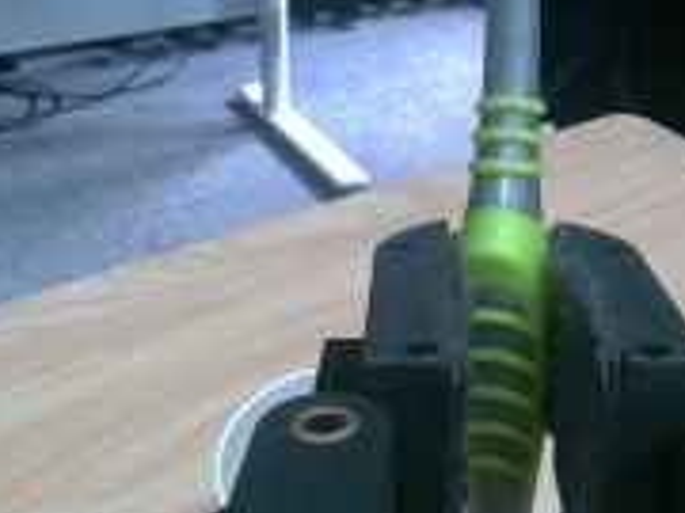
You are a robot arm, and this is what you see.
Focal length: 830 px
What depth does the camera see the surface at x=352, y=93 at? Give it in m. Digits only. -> 2.091
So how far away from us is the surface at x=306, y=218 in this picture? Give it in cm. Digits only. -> 50.2
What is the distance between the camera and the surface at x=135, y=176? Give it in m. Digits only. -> 1.729
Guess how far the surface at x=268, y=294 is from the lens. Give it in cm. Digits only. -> 43.9
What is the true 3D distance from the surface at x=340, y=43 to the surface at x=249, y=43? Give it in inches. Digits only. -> 9.9
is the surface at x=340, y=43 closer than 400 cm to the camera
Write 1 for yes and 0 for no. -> 1
